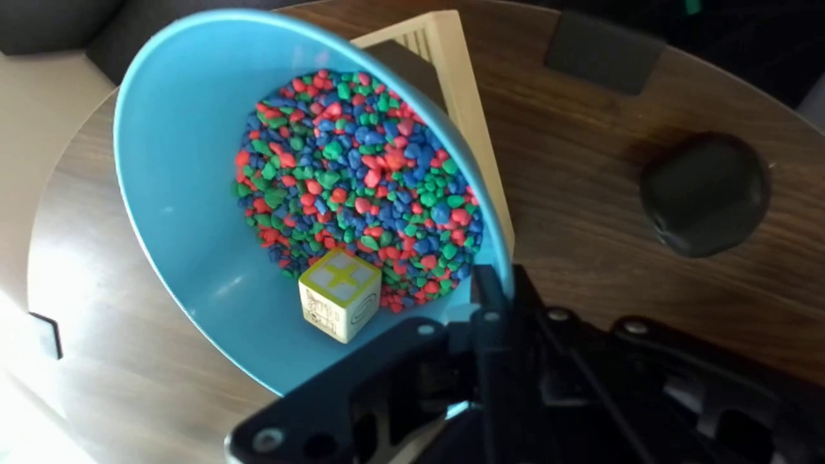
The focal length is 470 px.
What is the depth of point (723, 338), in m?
0.283
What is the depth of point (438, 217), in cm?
19.9
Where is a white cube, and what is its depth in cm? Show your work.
Pixel: (339, 297)
Endpoints: (316, 327), (361, 259)
Span in pixels = √((361 - 316)² + (327 - 259)²) = 82 px
Physical span ≈ 3.9 cm
Depth = focal length × physical span / span in pixels = 470 × 3.9 / 82 = 22.4 cm
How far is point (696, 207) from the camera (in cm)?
21.0
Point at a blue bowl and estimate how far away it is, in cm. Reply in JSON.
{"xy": [186, 162], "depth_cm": 21.0}
